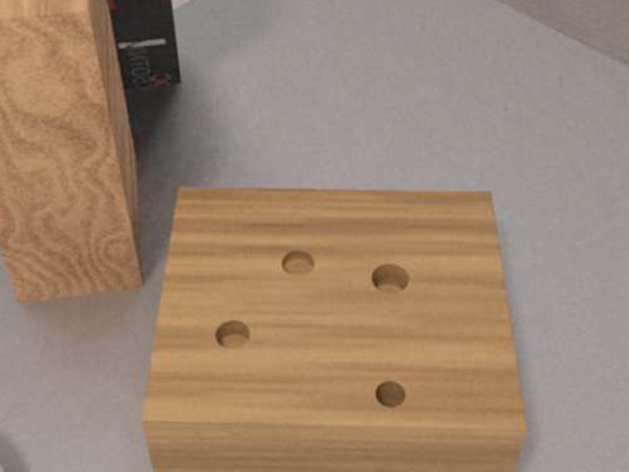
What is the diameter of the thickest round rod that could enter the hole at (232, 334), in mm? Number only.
10
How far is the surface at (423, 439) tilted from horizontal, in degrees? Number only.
90
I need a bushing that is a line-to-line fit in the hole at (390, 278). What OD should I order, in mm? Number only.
11
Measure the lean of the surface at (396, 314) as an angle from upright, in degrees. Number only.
90
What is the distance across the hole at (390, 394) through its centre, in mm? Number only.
8
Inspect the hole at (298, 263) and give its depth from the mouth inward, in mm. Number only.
4
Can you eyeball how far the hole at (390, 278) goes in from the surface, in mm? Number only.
10
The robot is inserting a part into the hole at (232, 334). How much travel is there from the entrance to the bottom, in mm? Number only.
7
